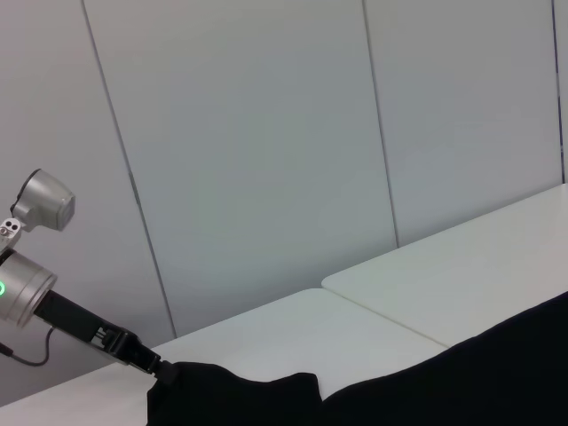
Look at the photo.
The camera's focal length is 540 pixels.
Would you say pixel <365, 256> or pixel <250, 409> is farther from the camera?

Pixel <365, 256>

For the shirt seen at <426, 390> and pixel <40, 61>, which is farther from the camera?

Pixel <40, 61>

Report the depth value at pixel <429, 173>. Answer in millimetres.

~924 millimetres

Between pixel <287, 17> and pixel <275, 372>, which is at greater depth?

Pixel <287, 17>

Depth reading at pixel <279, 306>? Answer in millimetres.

~762 millimetres

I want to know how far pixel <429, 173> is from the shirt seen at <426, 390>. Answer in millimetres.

~498 millimetres

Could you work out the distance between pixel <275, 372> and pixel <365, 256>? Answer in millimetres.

~360 millimetres

